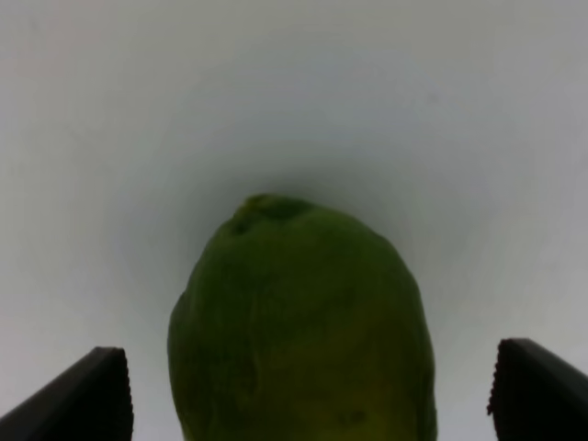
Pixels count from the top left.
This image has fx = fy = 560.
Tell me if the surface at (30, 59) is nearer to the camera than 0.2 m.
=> yes
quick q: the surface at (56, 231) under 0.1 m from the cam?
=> no
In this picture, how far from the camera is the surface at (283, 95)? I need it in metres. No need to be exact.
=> Its depth is about 0.15 m.
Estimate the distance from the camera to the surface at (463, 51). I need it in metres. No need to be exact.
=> Maybe 0.15 m.
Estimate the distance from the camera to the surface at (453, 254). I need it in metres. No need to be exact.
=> I'd estimate 0.16 m.
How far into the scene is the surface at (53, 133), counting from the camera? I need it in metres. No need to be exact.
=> About 0.15 m from the camera.
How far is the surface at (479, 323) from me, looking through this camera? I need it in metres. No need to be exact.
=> I'd say 0.17 m.
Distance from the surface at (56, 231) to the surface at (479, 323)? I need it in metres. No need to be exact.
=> Around 0.12 m, point to point.
